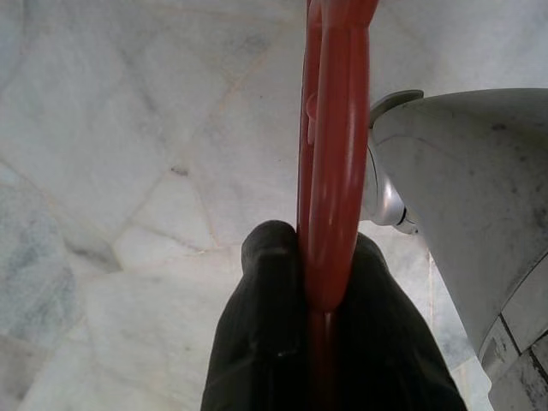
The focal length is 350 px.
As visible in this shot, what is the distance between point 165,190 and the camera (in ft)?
2.084

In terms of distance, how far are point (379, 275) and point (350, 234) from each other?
0.012 meters

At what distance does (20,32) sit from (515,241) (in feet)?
2.531

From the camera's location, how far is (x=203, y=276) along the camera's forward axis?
2.219ft

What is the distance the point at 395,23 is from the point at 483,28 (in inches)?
5.30

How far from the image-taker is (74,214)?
66.6cm

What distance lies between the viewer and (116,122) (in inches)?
24.02

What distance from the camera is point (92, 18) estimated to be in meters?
0.568

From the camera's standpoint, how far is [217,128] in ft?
1.957

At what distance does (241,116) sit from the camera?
1.930 ft

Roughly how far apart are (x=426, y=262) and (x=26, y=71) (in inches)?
31.04

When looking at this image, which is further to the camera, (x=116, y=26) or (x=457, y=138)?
(x=116, y=26)

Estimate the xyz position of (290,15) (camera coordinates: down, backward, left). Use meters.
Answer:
(-0.305, -0.543, -0.015)

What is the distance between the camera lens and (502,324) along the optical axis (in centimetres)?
10.5

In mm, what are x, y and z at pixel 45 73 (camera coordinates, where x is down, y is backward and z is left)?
(-238, -599, 414)

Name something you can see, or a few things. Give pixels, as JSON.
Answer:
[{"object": "red plastic hanger", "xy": [333, 154]}]

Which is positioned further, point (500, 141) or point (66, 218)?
point (66, 218)

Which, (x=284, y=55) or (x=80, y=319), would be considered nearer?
(x=284, y=55)
